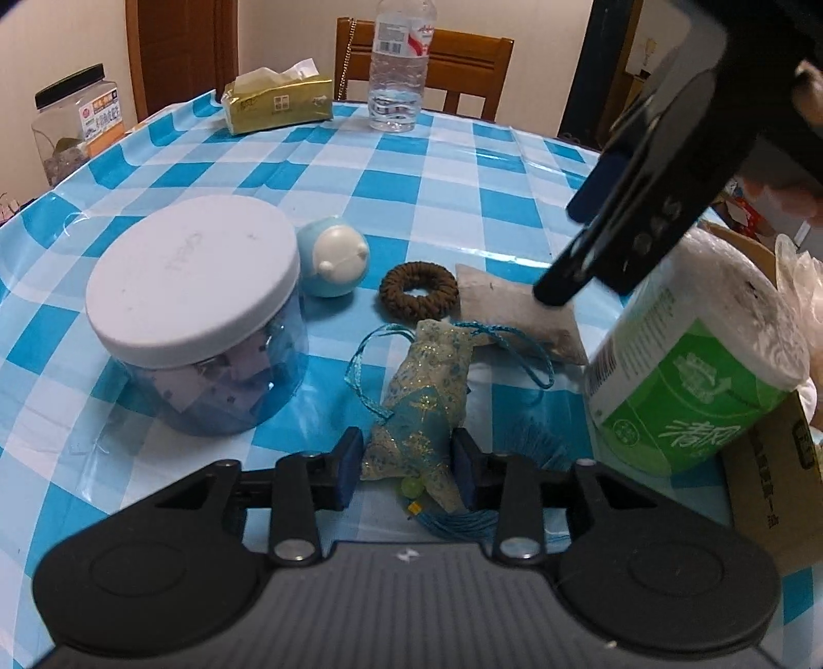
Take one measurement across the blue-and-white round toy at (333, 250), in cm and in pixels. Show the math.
Real size ≈ 4.3 cm
Edges: (330, 217), (338, 296)
Apparent size = √((338 − 330)² + (296 − 217)²) = 79 px
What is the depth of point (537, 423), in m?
0.18
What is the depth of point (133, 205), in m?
0.27
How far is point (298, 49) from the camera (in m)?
1.47
